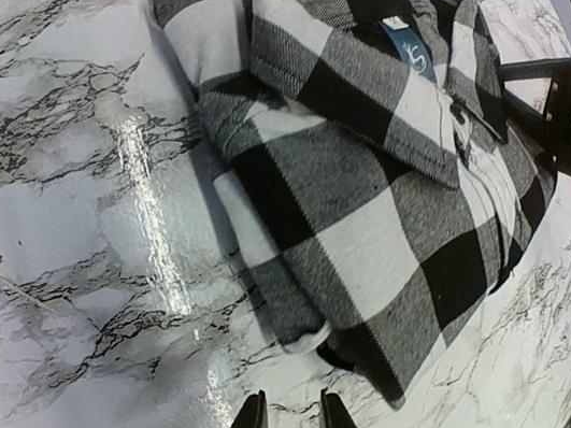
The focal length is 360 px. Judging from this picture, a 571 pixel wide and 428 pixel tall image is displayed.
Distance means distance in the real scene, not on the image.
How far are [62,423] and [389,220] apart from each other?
0.533 feet

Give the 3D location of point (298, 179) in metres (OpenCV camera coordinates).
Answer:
(0.005, -0.012, 0.129)

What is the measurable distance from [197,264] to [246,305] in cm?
2.9

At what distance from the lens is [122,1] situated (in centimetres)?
14.8

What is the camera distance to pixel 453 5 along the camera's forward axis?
0.18 metres

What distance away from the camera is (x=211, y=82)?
135mm

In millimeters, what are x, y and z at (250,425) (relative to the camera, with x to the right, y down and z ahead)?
(-8, 48, 73)

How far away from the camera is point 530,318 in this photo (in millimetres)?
253

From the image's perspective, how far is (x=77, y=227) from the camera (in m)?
0.13

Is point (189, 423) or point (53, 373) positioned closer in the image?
point (53, 373)

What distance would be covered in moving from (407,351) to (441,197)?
0.07 metres

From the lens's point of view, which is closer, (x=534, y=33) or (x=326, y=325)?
(x=326, y=325)

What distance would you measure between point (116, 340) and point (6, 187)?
0.261 feet

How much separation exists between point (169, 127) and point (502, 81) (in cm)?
21.6

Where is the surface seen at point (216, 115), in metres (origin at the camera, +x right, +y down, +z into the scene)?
(-0.026, -0.038, 0.134)

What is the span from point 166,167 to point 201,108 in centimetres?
3.2

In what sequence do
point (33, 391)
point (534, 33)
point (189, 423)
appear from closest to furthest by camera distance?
point (33, 391) → point (189, 423) → point (534, 33)

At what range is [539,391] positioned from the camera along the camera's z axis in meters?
0.26

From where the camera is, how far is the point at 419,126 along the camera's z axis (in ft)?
0.45

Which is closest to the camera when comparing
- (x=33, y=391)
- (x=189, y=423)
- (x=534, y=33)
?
(x=33, y=391)

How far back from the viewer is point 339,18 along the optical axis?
146 millimetres

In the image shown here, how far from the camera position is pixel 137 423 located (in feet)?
0.43
